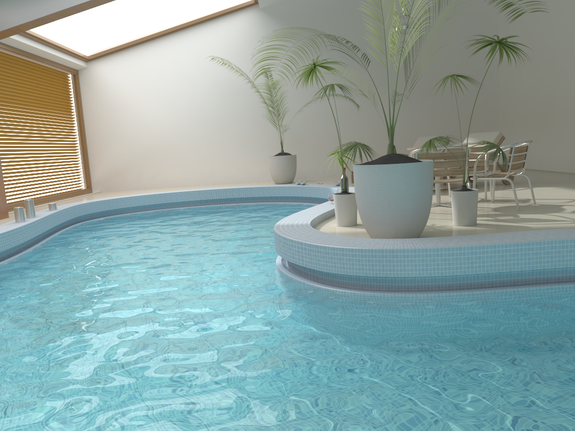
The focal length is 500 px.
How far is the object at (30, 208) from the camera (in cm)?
690.2
